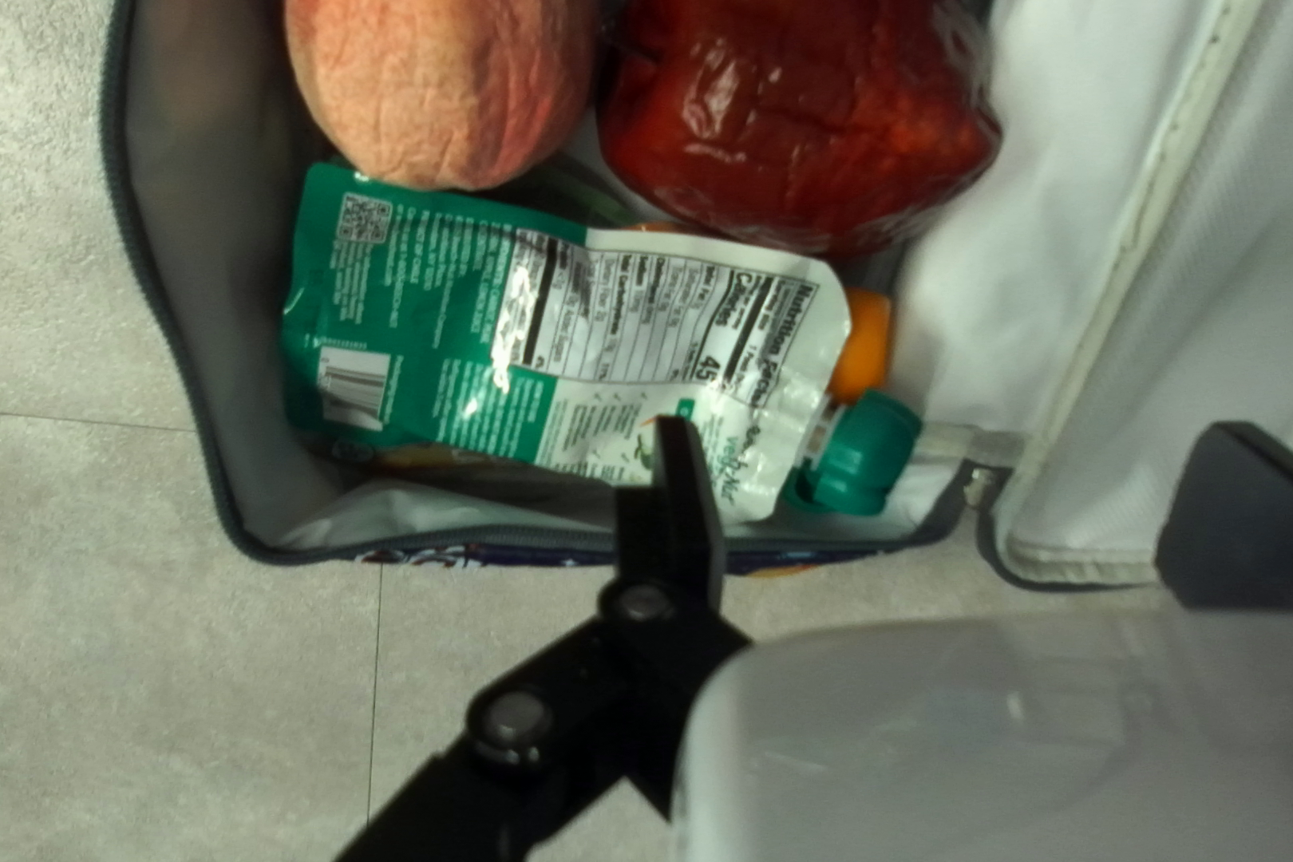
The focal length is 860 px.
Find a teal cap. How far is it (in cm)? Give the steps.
Location: (840, 486)
Edge pixels: (826, 511), (886, 396)
Apparent size = sqrt((886 - 826)^2 + (511 - 396)^2) = 130 px
Real size ≈ 3.2 cm
Depth = focal length * real size / apparent size = 860 * 3.2 / 130 = 21.2 cm
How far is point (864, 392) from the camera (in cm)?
21.1
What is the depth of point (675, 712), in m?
0.095
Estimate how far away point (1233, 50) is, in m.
0.201
